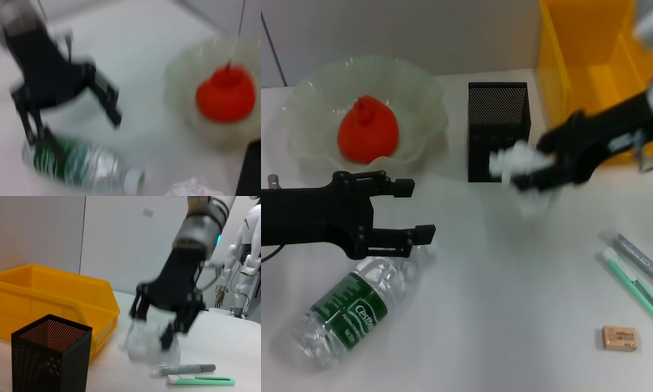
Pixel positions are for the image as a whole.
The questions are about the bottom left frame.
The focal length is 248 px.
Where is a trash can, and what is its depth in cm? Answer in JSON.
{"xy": [48, 298], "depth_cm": 40.3}
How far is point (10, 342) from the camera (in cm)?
46.6
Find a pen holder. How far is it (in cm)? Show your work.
Pixel: (51, 359)
Endpoints: (11, 353), (90, 353)
Apparent span = 90 - 11 = 79 px
Physical span ≈ 9.7 cm
Distance = focal length · physical span / apparent span = 248 · 9.7 / 79 = 30.5 cm
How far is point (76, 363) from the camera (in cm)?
31.4
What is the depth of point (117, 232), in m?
0.78
